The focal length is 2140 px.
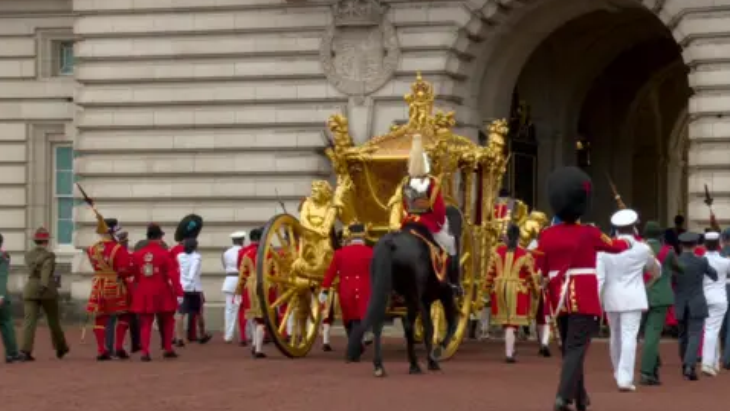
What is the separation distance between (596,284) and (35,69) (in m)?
19.7

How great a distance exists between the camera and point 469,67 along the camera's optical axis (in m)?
30.4

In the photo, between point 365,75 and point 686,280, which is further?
point 365,75

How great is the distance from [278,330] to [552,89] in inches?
523

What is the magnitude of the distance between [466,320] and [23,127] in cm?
1313

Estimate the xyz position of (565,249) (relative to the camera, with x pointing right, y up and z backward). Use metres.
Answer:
(1.58, -0.35, -16.83)

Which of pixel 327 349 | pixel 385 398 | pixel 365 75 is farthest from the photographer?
pixel 365 75

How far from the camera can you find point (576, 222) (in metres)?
17.0

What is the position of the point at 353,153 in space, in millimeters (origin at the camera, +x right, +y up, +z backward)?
(-130, 591, -24311)

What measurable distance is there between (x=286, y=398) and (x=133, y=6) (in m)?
14.7

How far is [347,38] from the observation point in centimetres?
3049

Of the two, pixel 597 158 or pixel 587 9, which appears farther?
pixel 597 158

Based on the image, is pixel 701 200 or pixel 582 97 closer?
pixel 701 200

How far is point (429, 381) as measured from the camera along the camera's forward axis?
20.0 m

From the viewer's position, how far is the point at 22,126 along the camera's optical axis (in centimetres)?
3476

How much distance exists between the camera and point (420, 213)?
2122 centimetres

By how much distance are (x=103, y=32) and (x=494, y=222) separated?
29.7ft

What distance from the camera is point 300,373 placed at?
20893mm

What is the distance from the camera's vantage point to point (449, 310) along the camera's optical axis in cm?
2175

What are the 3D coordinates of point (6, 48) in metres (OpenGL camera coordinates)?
(-5.84, 2.56, -34.85)

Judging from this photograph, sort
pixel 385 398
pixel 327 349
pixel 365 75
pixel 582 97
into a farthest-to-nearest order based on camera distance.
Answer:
pixel 582 97 → pixel 365 75 → pixel 327 349 → pixel 385 398

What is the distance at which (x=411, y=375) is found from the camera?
67.9 feet

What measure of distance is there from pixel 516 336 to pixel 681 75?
16.2 m
